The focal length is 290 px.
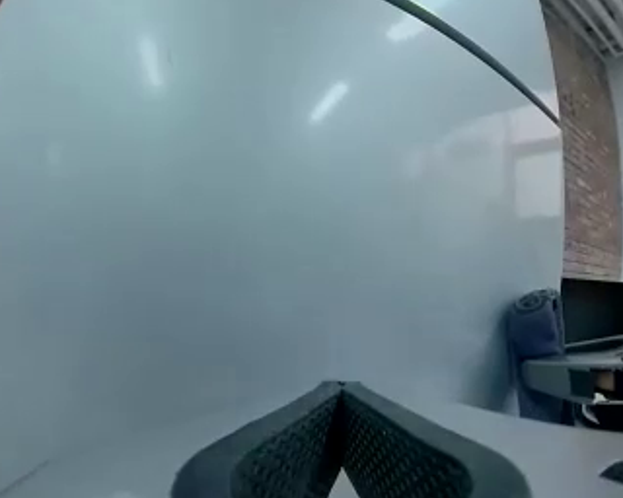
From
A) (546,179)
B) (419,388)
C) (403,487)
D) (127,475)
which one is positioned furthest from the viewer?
(546,179)

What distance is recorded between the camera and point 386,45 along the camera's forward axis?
0.541 feet

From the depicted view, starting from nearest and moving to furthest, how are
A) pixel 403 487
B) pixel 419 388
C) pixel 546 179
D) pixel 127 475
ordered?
1. pixel 403 487
2. pixel 127 475
3. pixel 419 388
4. pixel 546 179

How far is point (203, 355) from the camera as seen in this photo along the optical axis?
0.441 feet

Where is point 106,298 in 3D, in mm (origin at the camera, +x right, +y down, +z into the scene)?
(-92, 22, 119)

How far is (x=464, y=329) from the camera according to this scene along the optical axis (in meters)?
0.20

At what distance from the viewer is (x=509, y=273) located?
22.1 centimetres

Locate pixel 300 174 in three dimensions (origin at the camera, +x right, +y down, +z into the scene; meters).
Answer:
(-0.006, -0.038, 0.148)

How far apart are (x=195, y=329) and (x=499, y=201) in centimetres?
23.5

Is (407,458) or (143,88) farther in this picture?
(143,88)

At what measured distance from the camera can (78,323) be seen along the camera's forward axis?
0.375 feet

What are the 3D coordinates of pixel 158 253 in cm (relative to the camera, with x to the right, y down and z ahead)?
(-6.9, 0.2, 12.6)

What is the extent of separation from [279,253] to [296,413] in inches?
3.05

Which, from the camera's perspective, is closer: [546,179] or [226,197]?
[226,197]

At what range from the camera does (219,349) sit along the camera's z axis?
0.448ft

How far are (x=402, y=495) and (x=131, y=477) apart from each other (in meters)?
0.14

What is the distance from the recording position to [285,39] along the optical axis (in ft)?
0.46

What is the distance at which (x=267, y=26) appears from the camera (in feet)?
0.45

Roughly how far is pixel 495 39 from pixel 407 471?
336mm

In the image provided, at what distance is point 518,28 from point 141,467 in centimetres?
49.7

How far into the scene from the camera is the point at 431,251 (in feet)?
0.60

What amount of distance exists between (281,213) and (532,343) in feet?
0.76

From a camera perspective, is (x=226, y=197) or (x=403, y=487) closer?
(x=403, y=487)
